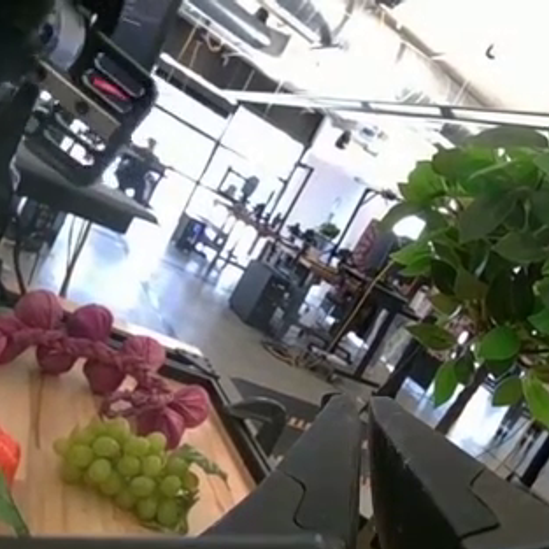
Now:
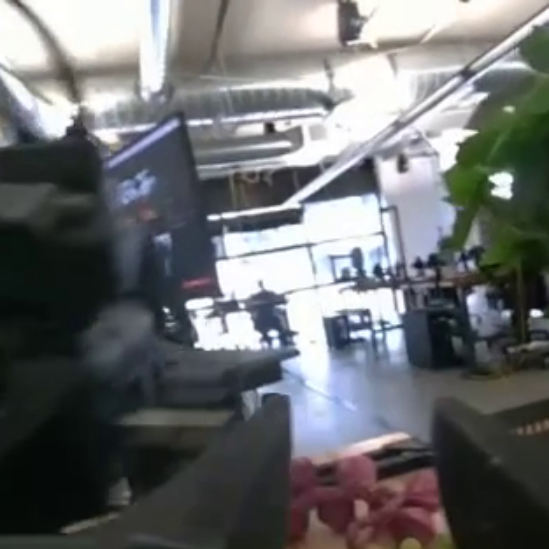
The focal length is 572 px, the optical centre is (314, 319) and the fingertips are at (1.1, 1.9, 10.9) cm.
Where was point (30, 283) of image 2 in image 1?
out of view
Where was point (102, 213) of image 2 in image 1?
out of view
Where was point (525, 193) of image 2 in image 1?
[472, 226]
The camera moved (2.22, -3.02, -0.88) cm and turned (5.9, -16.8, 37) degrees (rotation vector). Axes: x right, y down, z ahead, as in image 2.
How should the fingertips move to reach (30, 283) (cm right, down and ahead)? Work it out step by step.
Same point in image 1: out of view, so can't triangulate
Estimated depth ~ 21.5 cm
Right of the camera = (x - centre x) * depth / focal length = (30 - 314) * 21.5 / 572 = -10.7 cm
Down from the camera = (y - centre y) * depth / focal length = (283 - 319) * 21.5 / 572 = -1.4 cm
Offset = (right, down, depth) - fingertips = (-10.7, -1.4, 21.5) - (1.1, 1.9, 10.9) = (-11.8, -3.3, 10.6) cm
Between the fingers? no
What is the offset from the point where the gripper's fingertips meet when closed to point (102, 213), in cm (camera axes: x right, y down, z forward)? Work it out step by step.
Same point in image 1: out of view, so can't triangulate
Estimated depth ~ 21.6 cm
Right of the camera = (x - centre x) * depth / focal length = (102 - 314) * 21.6 / 572 = -8.0 cm
Down from the camera = (y - centre y) * depth / focal length = (213 - 319) * 21.6 / 572 = -4.0 cm
Offset = (right, down, depth) - fingertips = (-8.0, -4.0, 21.6) - (1.1, 1.9, 10.9) = (-9.1, -5.9, 10.7) cm
Between the fingers? no
